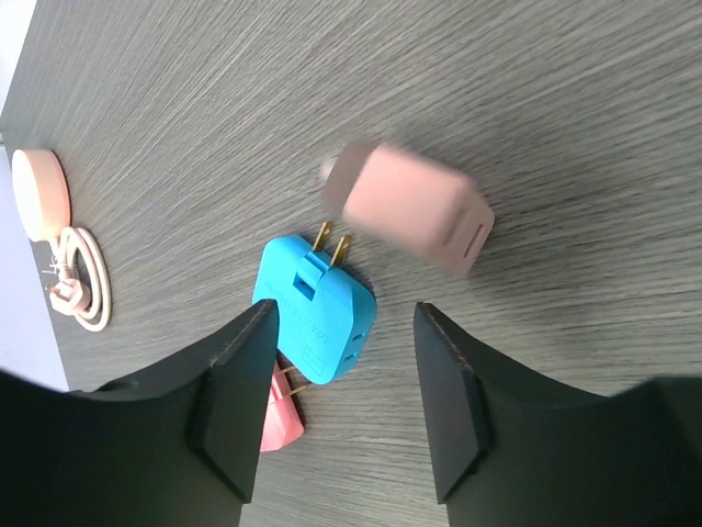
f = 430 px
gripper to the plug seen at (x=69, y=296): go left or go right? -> left
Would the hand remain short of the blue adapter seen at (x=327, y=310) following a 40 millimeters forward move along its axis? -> no
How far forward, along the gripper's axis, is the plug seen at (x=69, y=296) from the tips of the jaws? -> 18.1 centimeters
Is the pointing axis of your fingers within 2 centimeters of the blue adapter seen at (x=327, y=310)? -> no
